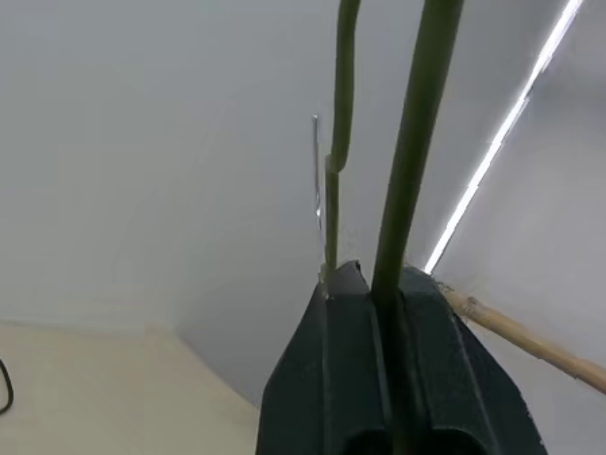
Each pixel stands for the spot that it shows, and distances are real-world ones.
**how far away is the spot at pixel (278, 423) from the spot at pixel (413, 357)**
0.7 inches

**From where this photo was taken, how far away is the spot at pixel (413, 327)?
[A] 2.8 inches
[B] 1.3 inches**
[A] 2.8 inches

**What's the distance between the spot at pixel (413, 327) and the spot at pixel (432, 300)?**
0.3 inches

**distance from camera to the spot at pixel (413, 357)?
[A] 2.6 inches
[B] 1.2 inches
[C] 12.0 inches
[D] 5.6 inches**
[A] 2.6 inches

**Give me the depth of the spot at pixel (415, 170).
[A] 2.8 inches
[B] 1.7 inches**
[A] 2.8 inches

**From where this photo was taken, how far away is the spot at pixel (278, 423)?
[A] 1.1 inches
[B] 2.5 inches**
[B] 2.5 inches

**1 inch — is the spot at pixel (358, 300) closer than that to the camera?
[A] No
[B] Yes**
[A] No

**Would the spot at pixel (432, 300) be more than 4 inches from the camera in this shot?
[A] No
[B] Yes**
[A] No

